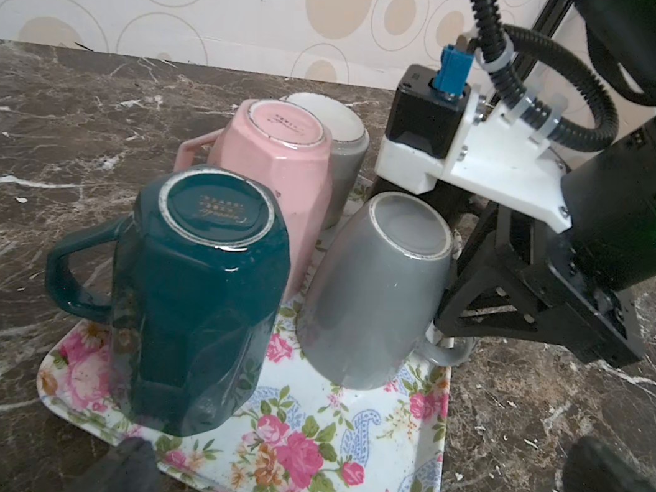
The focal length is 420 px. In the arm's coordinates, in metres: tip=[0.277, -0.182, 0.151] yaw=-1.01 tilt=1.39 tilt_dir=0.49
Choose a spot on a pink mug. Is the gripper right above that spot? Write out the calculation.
Pink mug: pixel (278, 162)
Where the gripper would land: below the picture
Gap right in the picture ~ -0.034 m
Gap up in the picture ~ 0.155 m
Picture right, in the arm's axes = (cos(yaw), sin(yaw)) = (cos(-1.01), sin(-1.01)) = (0.532, -0.847)
Picture up, in the arm's axes = (-sin(yaw), cos(yaw)) = (0.847, 0.532)
Move = gap right * picture right + gap up * picture up = -0.034 * (0.532, -0.847) + 0.155 * (0.847, 0.532) = (0.113, 0.111) m
Goal = tip + move = (0.277, -0.182) + (0.113, 0.111) = (0.390, -0.071) m
Distance to move = sqrt(0.113**2 + 0.111**2) = 0.158 m
Lined up (within 0.02 m)? 0.158 >= 0.02, so no
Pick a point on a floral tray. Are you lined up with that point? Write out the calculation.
Floral tray: pixel (335, 473)
Where the gripper would land: below the picture
Gap right in the picture ~ 0.041 m
Gap up in the picture ~ 0.061 m
Picture right, in the arm's axes = (cos(yaw), sin(yaw)) = (cos(-1.01), sin(-1.01)) = (0.532, -0.847)
Picture up, in the arm's axes = (-sin(yaw), cos(yaw)) = (0.847, 0.532)
Move = gap right * picture right + gap up * picture up = 0.041 * (0.532, -0.847) + 0.061 * (0.847, 0.532) = (0.073, -0.002) m
Goal = tip + move = (0.277, -0.182) + (0.073, -0.002) = (0.350, -0.184) m
Distance to move = sqrt(0.073**2 + (-0.002)**2) = 0.073 m
Lined up (within 0.02 m)? 0.073 >= 0.02, so no
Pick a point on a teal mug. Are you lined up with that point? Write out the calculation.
Teal mug: pixel (194, 305)
Where the gripper would land: below the picture
Gap right in the picture ~ -0.050 m
Gap up in the picture ~ 0.069 m
Picture right, in the arm's axes = (cos(yaw), sin(yaw)) = (cos(-1.01), sin(-1.01)) = (0.532, -0.847)
Picture up, in the arm's axes = (-sin(yaw), cos(yaw)) = (0.847, 0.532)
Move = gap right * picture right + gap up * picture up = -0.050 * (0.532, -0.847) + 0.069 * (0.847, 0.532) = (0.032, 0.079) m
Goal = tip + move = (0.277, -0.182) + (0.032, 0.079) = (0.309, -0.103) m
Distance to move = sqrt(0.032**2 + 0.079**2) = 0.085 m
Lined up (within 0.02 m)? 0.085 >= 0.02, so no
